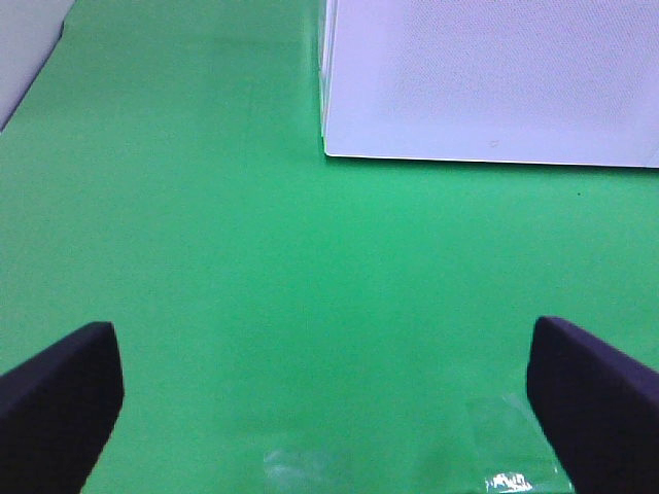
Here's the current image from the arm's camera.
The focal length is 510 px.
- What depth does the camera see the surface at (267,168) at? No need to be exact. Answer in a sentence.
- It's roughly 544 millimeters from the lens.
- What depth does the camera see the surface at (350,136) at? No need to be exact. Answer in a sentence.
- It's roughly 516 millimeters from the lens.
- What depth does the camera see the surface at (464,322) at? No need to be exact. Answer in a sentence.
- It's roughly 427 millimeters from the lens.
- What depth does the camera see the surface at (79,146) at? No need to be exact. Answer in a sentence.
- It's roughly 554 millimeters from the lens.
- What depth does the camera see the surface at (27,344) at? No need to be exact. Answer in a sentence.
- It's roughly 394 millimeters from the lens.
